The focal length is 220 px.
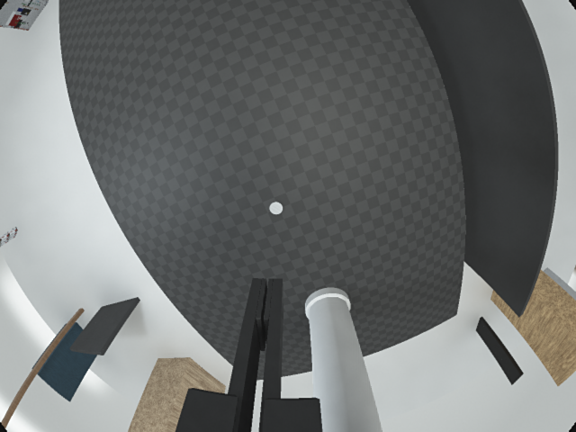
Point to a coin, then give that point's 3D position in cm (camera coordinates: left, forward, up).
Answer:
(275, 208), at (1.9, 33.7, 1.2)

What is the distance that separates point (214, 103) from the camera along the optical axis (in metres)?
0.28

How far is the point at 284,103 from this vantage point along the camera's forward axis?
0.924 ft

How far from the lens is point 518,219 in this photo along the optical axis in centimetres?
30.9

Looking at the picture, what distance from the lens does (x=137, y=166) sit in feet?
1.02

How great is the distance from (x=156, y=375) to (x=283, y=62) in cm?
223.1

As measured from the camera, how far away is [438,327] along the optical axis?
1.36 meters

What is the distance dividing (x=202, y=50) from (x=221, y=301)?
0.45 metres

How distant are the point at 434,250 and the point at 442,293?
0.15m

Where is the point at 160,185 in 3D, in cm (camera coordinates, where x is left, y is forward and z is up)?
(21.3, 32.4, 5.0)

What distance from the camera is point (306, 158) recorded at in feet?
1.02

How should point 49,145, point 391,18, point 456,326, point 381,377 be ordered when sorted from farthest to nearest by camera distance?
point 381,377
point 456,326
point 49,145
point 391,18

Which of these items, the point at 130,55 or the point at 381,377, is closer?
the point at 130,55

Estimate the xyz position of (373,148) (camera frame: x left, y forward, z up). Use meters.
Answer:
(-0.128, 0.304, 0.102)

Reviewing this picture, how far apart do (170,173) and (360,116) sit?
30.6 centimetres

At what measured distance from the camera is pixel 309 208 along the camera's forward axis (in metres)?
0.34

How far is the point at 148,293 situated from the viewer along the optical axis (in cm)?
119.5

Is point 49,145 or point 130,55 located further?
point 49,145
